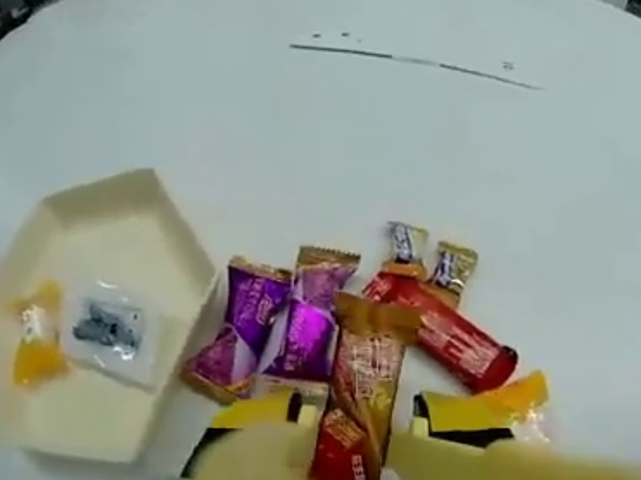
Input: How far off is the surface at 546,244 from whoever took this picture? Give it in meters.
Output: About 0.218 m
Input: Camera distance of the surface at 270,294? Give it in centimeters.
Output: About 20.0 cm
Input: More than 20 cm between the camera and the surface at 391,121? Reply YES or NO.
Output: YES
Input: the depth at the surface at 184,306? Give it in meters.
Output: About 0.211 m
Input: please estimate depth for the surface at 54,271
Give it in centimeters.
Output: About 23.8 cm
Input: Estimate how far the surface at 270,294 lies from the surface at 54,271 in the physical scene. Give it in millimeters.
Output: About 192 mm
